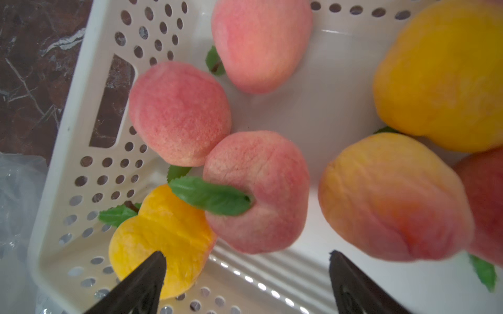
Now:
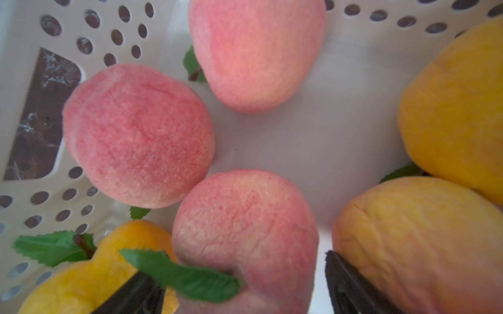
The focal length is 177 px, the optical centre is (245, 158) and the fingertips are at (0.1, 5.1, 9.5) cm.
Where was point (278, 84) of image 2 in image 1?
[276, 65]
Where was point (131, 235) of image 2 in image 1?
[168, 193]
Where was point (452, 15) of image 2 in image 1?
[412, 3]
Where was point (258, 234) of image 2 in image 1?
[261, 160]
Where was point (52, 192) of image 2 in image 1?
[114, 160]
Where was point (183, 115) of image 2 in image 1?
[209, 92]
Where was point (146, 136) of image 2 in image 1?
[185, 105]
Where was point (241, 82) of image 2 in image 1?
[249, 66]
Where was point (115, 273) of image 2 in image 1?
[151, 217]
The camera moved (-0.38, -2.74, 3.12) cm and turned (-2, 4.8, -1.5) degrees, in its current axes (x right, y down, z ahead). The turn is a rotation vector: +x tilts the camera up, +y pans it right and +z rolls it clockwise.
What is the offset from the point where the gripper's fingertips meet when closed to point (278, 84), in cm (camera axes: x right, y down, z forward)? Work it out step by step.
In image 1: (276, 65)
Lens distortion: small, but non-square pixels can throw off triangulation
Depth by eye ≈ 8.0 cm
Right of the camera ≈ 1.5 cm
Down from the camera ≈ -3.1 cm
From the fingertips = (right, down, depth) - fingertips = (1.5, -3.1, 8.0) - (0.1, 5.1, 9.5) = (1.4, -8.2, -1.5) cm
Between the fingers? no
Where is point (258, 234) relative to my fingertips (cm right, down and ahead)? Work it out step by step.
In image 1: (261, 160)
Lens distortion: small
Corrected for the turn = (261, 160) rotated by (2, -4.8, 1.5) degrees = (246, 154)
Parallax in y = 154 - 234 = -80 px
Pixels from centre = 154 - 158 = -4 px
Depth = (focal length · move down - pixels from centre · move ahead) / parallax = (177 · (-2.74) - (-4) · 3.12) / (-80) = (-484.98 - (-12.48)) / (-80) = -472.5 / (-80) = 5.9 cm
Right of the camera = (x - centre x) · depth / focal length = (258 - 245) · 5.9 / 177 = 0.4 cm
Down from the camera = (y - centre y) · depth / focal length = (234 - 158) · 5.9 / 177 = 2.5 cm
From the fingertips = (right, down, depth) - fingertips = (0.4, 2.5, 5.9) - (0.1, 5.1, 9.5) = (0.3, -2.6, -3.6) cm
Between the fingers? no
